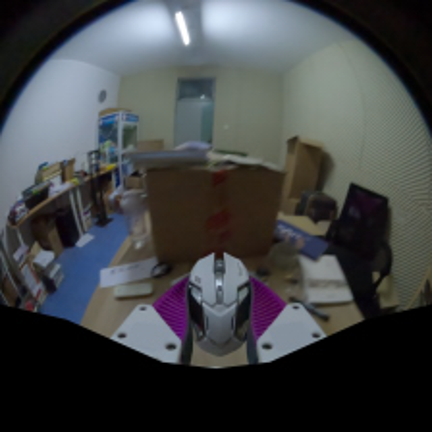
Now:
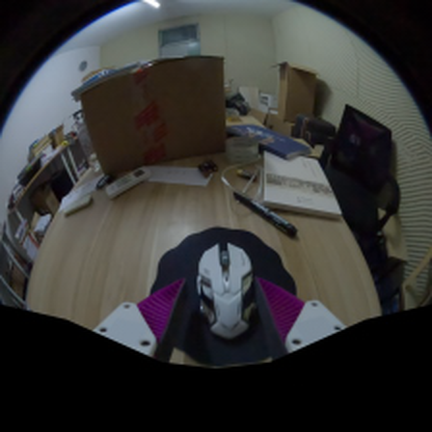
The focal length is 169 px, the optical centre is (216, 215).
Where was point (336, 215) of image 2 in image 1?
[350, 300]
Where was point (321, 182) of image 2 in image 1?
[340, 278]
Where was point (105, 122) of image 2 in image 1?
[172, 214]
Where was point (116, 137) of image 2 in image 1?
[181, 232]
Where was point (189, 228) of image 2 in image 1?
hidden
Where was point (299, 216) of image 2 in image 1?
[328, 307]
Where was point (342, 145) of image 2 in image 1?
[344, 223]
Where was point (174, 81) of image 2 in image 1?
[247, 193]
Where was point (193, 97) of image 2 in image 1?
[258, 209]
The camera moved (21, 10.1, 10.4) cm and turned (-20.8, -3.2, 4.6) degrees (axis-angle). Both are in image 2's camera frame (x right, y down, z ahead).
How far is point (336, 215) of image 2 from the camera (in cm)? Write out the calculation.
In image 1: (350, 300)
Lens distortion: too large to triangulate
Depth by eye ≈ 28.4 cm
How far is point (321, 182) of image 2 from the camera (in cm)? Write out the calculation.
In image 1: (340, 278)
Lens distortion: too large to triangulate
Depth by eye ≈ 35.5 cm
